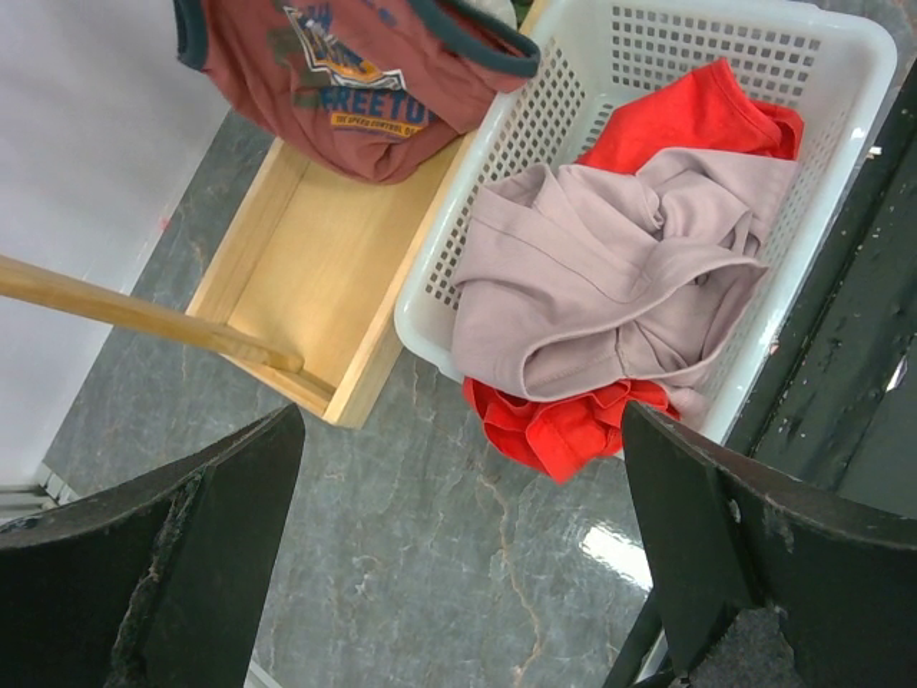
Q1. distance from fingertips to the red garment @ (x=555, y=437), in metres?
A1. 0.232 m.

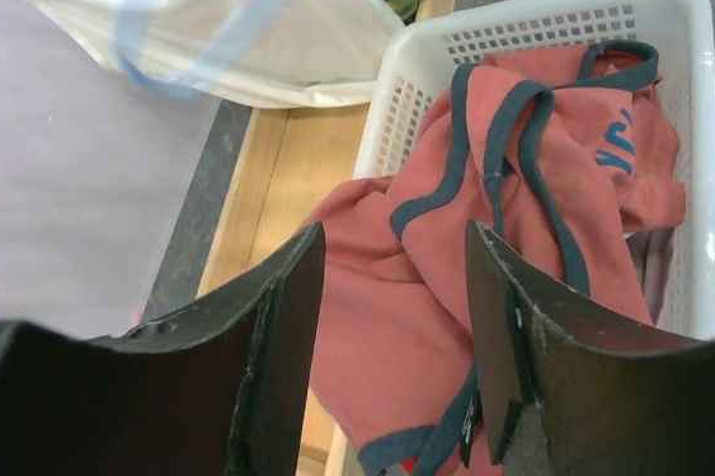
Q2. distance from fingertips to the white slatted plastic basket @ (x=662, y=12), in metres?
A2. 0.320 m.

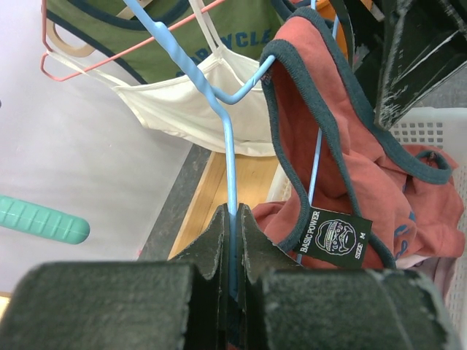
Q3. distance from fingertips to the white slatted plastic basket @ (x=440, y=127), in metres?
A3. 0.358 m.

